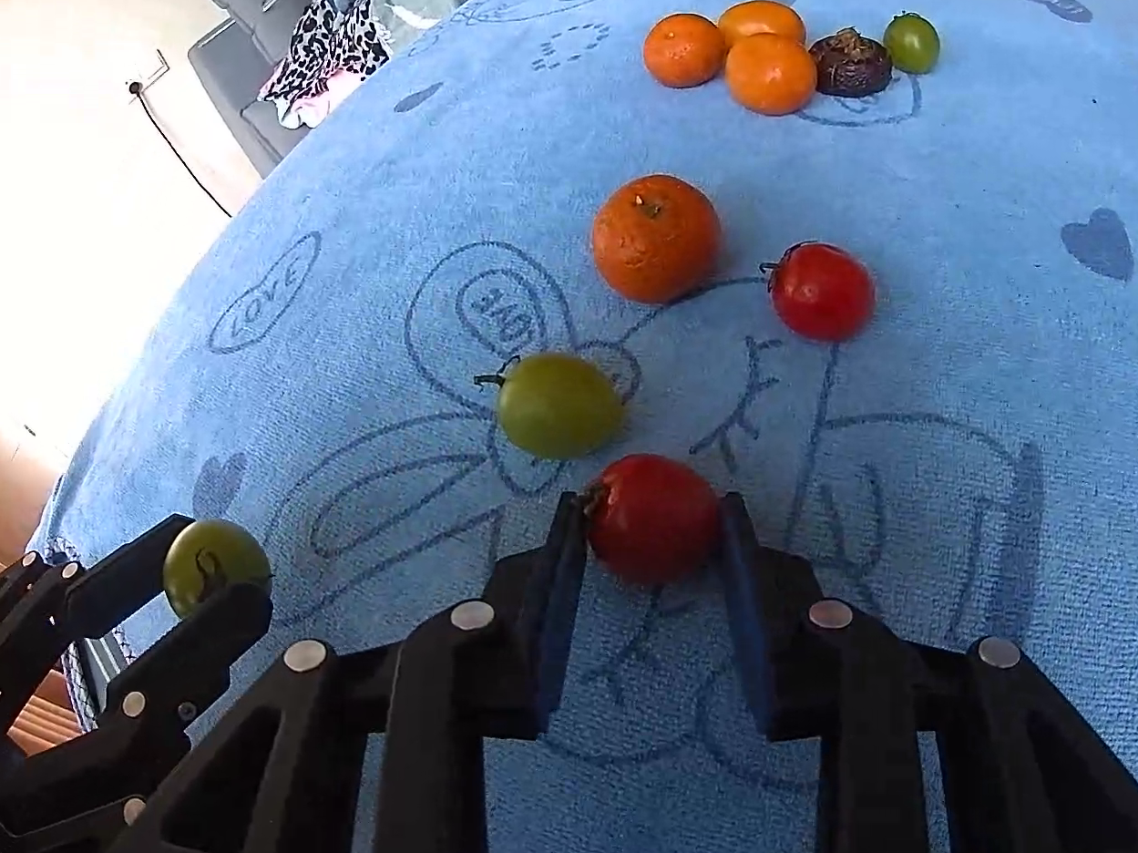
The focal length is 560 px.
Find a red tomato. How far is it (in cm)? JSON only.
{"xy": [652, 517], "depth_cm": 11.1}
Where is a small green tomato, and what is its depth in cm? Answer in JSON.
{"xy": [911, 43], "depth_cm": 20.9}
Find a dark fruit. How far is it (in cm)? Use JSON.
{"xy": [852, 63], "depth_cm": 20.5}
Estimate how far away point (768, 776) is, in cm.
9.4
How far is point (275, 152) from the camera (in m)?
1.320
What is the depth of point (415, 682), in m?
0.063
